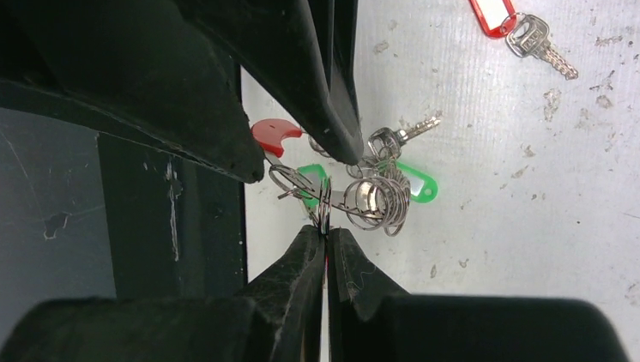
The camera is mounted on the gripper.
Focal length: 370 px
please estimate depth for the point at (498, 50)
About 24.9 cm
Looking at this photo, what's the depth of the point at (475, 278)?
About 28.2 cm
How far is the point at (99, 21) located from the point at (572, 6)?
About 27.2 cm
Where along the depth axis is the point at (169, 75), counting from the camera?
About 10.0 cm
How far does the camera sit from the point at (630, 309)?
About 26.0 cm
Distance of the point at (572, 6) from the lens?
About 23.4 cm
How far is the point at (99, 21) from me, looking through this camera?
About 8.1 cm
